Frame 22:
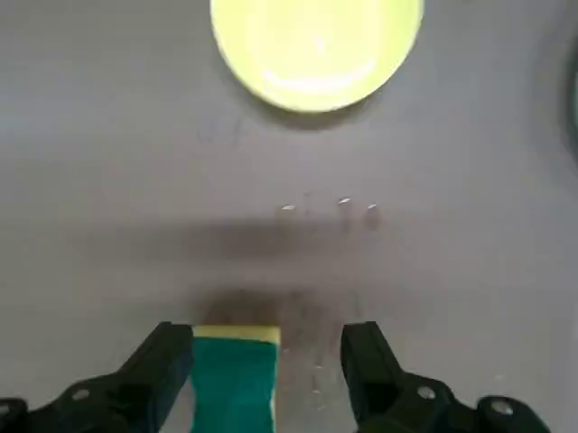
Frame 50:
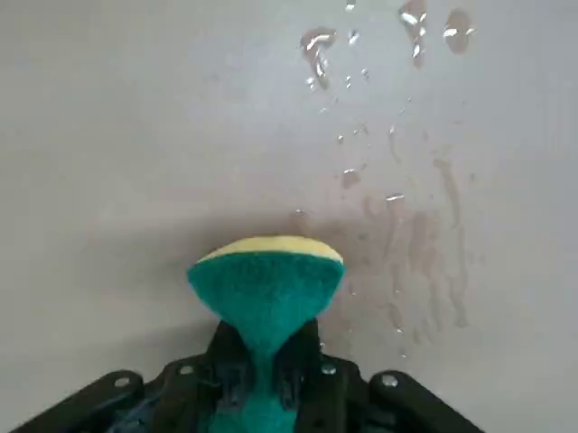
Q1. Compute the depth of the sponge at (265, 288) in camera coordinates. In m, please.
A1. 0.123 metres.

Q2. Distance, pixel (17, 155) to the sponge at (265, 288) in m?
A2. 0.150 metres.

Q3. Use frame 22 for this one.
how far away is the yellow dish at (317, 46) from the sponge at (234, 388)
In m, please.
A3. 0.249 metres.

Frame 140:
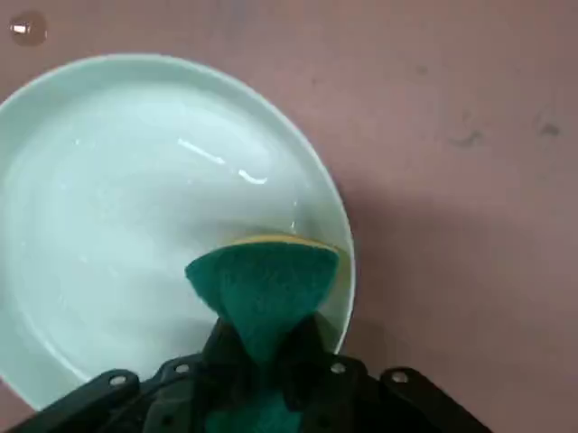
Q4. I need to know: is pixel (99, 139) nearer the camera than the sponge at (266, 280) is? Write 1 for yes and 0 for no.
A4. 0

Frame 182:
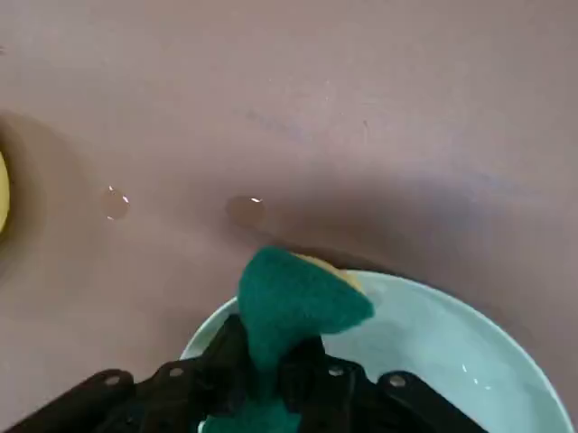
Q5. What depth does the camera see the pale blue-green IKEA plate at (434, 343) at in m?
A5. 0.158 metres.

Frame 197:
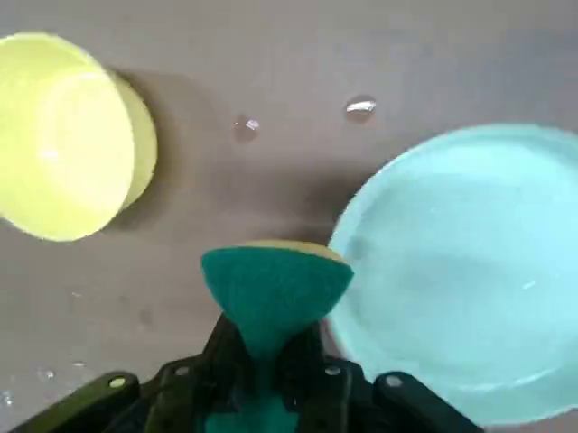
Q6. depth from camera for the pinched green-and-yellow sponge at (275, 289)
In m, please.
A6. 0.123 metres.

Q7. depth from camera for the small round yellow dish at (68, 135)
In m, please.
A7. 0.243 metres.

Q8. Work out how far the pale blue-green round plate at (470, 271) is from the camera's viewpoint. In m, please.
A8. 0.216 metres.

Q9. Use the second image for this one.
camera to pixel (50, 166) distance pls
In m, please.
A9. 0.175 metres.

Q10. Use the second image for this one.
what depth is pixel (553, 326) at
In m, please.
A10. 0.184 metres.

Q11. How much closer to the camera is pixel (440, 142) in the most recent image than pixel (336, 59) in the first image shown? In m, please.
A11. 0.047 metres.

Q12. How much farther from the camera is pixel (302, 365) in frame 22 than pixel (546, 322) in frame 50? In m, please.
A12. 0.096 metres.

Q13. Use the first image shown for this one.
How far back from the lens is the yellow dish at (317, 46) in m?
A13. 0.236 metres.

